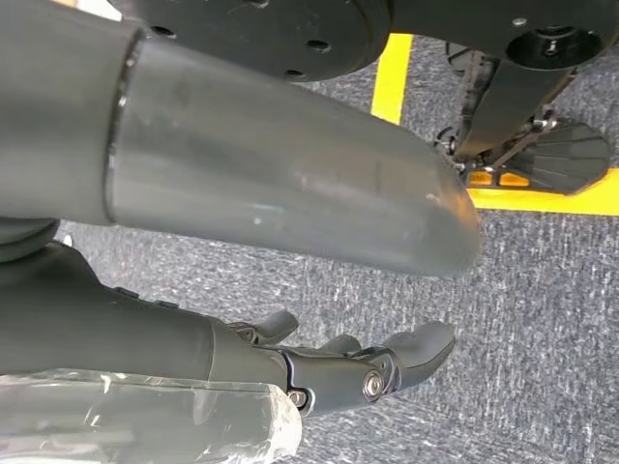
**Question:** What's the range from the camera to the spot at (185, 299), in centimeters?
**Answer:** 108 cm

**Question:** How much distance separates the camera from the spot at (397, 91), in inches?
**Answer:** 30 in

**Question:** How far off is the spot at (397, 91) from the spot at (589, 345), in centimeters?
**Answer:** 52 cm

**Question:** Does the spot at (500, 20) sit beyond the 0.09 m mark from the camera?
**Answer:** yes

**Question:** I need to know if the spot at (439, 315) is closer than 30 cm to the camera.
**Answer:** no

